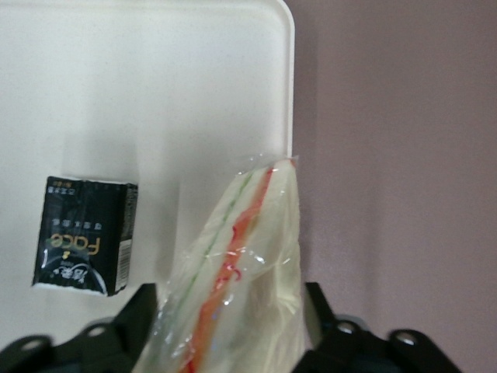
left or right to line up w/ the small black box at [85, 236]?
Left!
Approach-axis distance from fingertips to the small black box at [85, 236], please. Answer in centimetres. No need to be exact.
Roughly 4 centimetres.
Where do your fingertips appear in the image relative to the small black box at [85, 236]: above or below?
In the image, the fingertips are below the small black box at [85, 236].
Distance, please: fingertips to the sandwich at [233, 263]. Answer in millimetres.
Close to 14 millimetres.
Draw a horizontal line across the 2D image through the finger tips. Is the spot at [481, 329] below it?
Yes.
